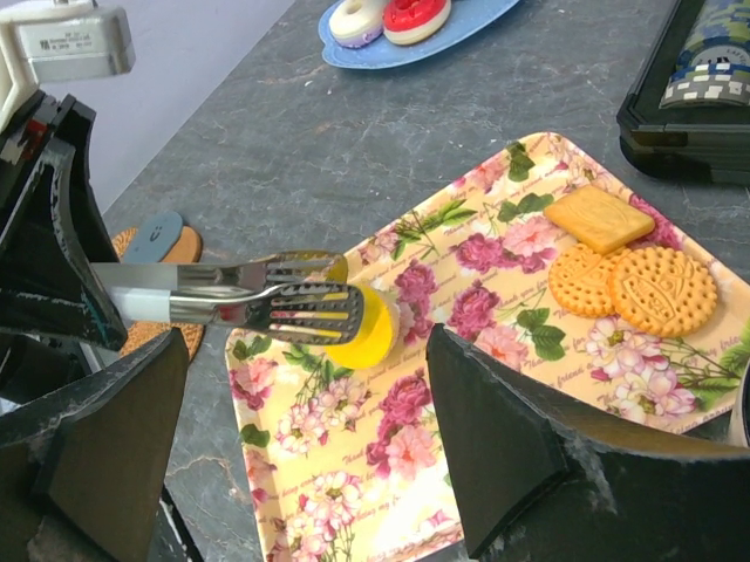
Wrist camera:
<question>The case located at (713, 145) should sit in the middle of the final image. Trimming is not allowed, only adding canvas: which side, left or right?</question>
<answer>right</answer>
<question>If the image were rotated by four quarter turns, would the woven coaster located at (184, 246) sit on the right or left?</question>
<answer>left</answer>
